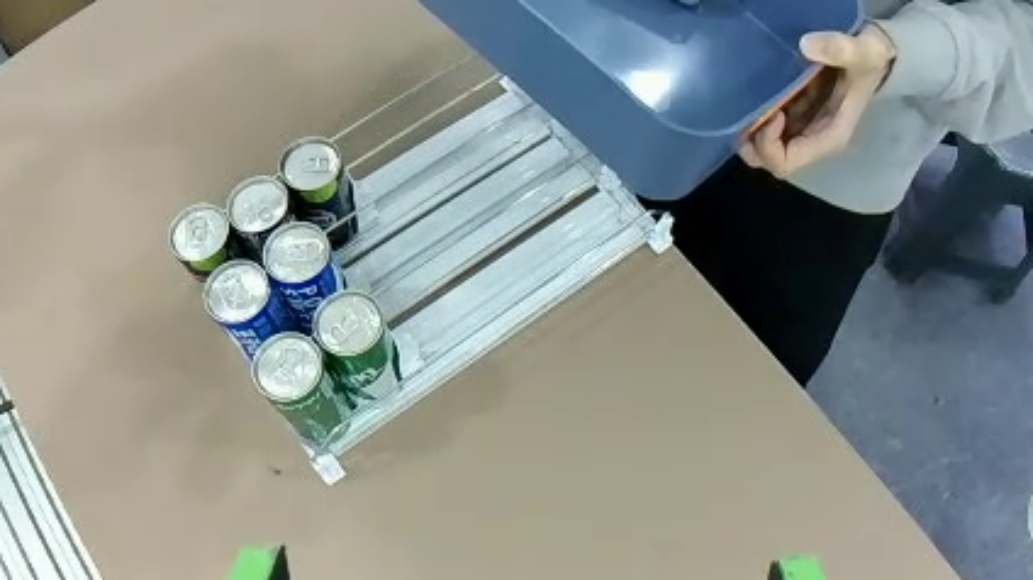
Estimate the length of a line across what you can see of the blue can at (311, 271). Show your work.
Physical size ≈ 4.7 cm
Opposite edges: (275, 286), (334, 263)
Apparent size = √((334 - 275)² + (286 - 263)²) = 63 px
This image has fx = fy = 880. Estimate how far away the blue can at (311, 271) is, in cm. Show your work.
Distance from the camera = focal length · physical size / apparent size = 880 · 4.7 / 63 = 65.7 cm
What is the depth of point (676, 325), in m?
0.775
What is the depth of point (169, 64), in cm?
89.1
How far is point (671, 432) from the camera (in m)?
0.739
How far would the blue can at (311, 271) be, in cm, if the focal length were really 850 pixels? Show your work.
Distance from the camera = focal length · physical size / apparent size = 850 · 4.7 / 63 = 63.4 cm
